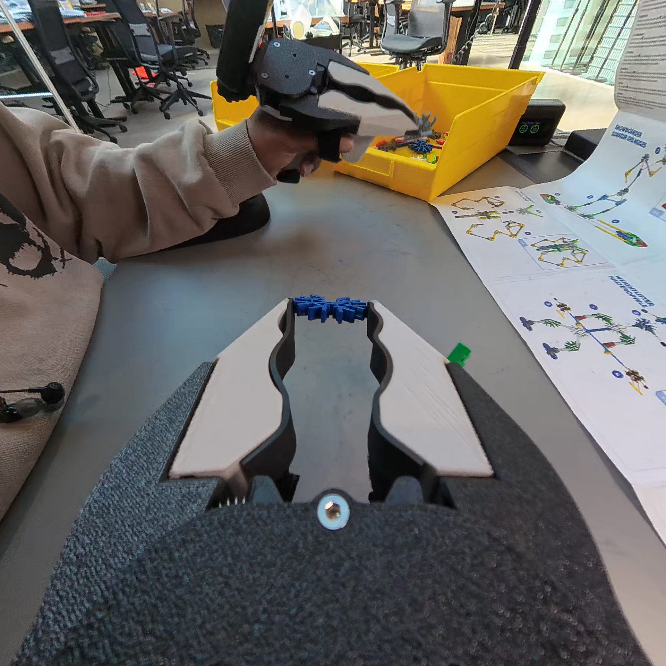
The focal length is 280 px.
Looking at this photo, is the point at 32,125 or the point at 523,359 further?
the point at 32,125

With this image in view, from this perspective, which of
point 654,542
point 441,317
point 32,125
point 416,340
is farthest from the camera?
point 32,125

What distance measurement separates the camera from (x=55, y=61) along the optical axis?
2288 mm

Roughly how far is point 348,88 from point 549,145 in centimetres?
46.4

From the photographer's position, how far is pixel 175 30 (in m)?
4.226

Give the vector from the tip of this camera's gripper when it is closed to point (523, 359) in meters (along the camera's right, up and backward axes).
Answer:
(0.153, -0.036, -0.072)

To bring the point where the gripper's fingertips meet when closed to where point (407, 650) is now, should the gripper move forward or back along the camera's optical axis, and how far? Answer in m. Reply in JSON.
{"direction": "back", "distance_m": 0.115}

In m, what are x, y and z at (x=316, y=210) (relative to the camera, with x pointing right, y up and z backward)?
(-0.024, 0.175, -0.397)

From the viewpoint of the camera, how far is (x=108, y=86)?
12.672 feet

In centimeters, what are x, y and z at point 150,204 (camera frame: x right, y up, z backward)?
(-20.6, 14.5, -31.5)

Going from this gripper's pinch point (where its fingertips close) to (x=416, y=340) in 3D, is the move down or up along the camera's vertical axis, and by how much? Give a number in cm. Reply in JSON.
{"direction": "down", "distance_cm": 1.7}

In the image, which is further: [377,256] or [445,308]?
[377,256]

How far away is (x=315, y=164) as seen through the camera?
0.319 meters

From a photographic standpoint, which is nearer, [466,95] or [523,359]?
[523,359]

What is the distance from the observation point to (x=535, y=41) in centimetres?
405.6

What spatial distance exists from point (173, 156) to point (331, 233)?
192 mm

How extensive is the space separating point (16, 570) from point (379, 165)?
19.68 inches

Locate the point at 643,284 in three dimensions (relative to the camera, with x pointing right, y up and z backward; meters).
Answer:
(0.298, 0.047, -0.268)

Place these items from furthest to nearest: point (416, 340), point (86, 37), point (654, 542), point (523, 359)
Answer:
point (86, 37)
point (523, 359)
point (654, 542)
point (416, 340)

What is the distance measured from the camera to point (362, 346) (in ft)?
0.789

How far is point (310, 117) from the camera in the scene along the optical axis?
24.8cm

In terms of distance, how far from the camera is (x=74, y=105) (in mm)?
2615

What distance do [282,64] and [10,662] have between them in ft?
1.399

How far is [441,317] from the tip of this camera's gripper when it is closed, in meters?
0.145

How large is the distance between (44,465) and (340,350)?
0.220m

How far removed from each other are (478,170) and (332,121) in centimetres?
32.2

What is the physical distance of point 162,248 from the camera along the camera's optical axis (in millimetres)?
355
